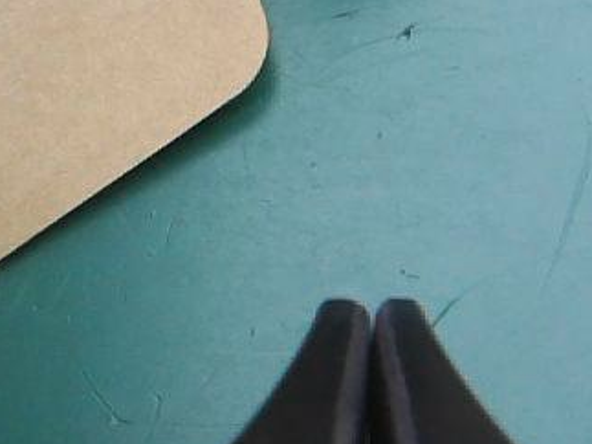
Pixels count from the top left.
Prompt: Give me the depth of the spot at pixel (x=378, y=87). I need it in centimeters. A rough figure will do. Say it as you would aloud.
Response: twenty-four centimetres

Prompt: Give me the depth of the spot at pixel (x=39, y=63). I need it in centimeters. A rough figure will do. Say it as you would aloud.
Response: twenty-four centimetres

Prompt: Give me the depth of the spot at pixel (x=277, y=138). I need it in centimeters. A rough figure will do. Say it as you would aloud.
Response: twenty-three centimetres

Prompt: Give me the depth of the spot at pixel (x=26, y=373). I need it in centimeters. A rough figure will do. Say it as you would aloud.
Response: twenty-two centimetres

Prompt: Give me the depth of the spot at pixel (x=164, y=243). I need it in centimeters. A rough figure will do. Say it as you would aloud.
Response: twenty-three centimetres

